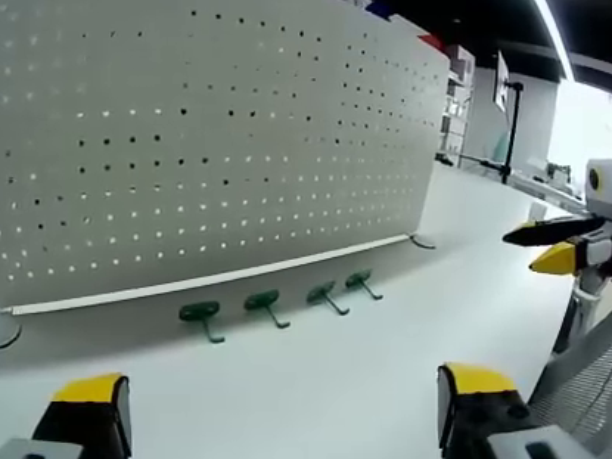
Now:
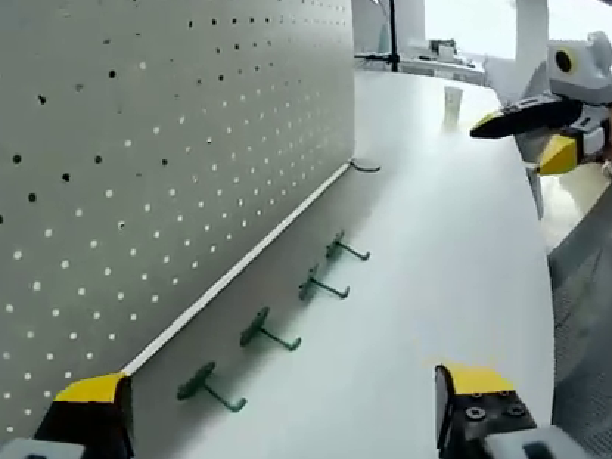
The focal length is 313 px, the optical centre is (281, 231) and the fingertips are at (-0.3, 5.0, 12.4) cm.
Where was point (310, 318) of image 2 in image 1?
[306, 316]
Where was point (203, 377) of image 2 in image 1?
[205, 313]
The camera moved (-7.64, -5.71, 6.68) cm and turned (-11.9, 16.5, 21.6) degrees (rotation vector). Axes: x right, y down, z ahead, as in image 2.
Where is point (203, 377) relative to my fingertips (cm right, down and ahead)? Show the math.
Same point in image 1: (205, 313)
Lens distortion: too large to triangulate
Depth by eye: about 23.4 cm
Right of the camera: about -6.5 cm
Down from the camera: about 12.2 cm
From the fingertips = (right, down, depth) - fingertips = (-6.5, 12.2, 23.4) - (-0.3, 5.0, 12.4) = (-6.2, 7.2, 11.0) cm
Would closing now pinch that exact spot? no
